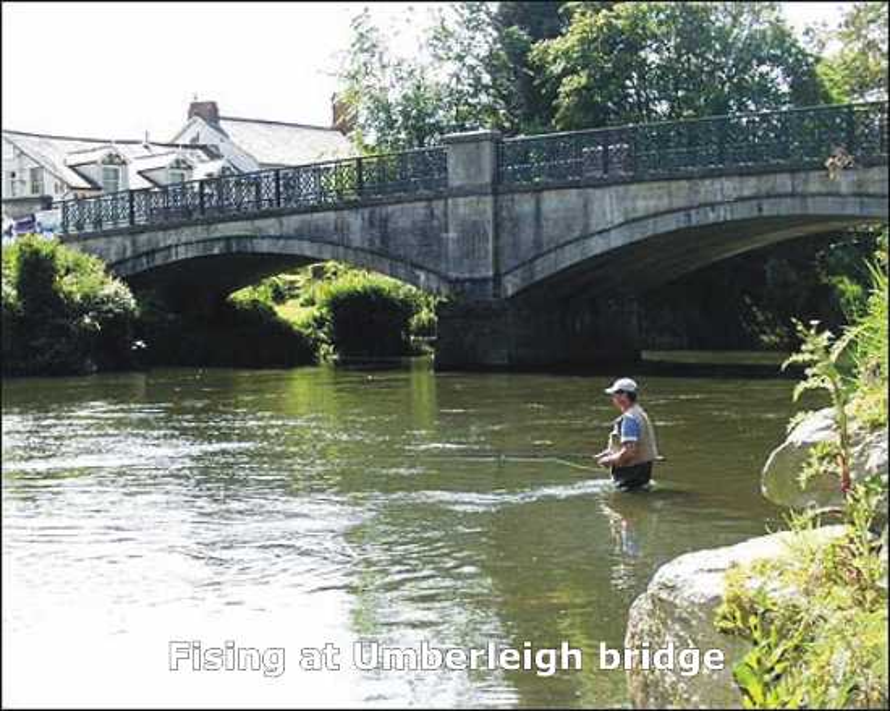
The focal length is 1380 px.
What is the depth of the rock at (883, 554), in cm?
527.0
